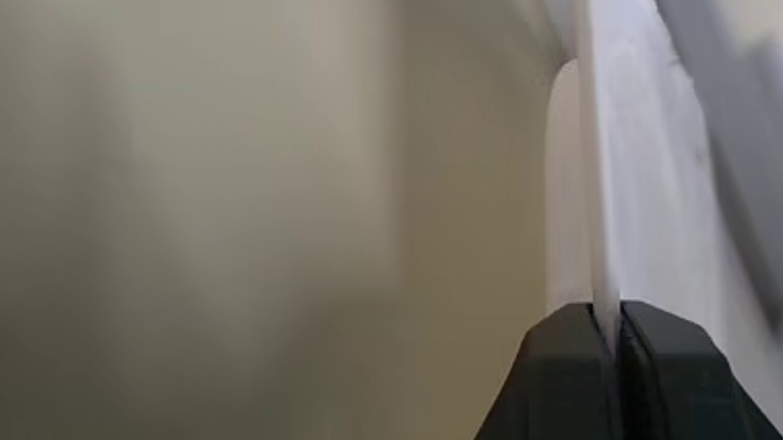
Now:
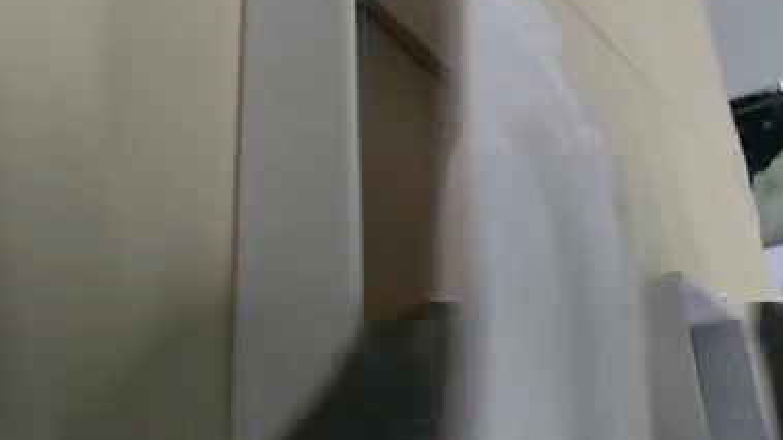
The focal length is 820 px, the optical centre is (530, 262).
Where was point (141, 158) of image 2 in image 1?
out of view
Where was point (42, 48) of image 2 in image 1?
out of view
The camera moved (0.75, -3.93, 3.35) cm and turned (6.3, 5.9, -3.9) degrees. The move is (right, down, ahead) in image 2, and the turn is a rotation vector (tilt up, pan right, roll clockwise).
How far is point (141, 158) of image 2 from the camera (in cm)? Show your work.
In image 1: out of view, so can't triangulate
Estimated depth ≈ 10.2 cm
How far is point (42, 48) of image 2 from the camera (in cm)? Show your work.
In image 1: out of view, so can't triangulate
Estimated depth ≈ 9.4 cm
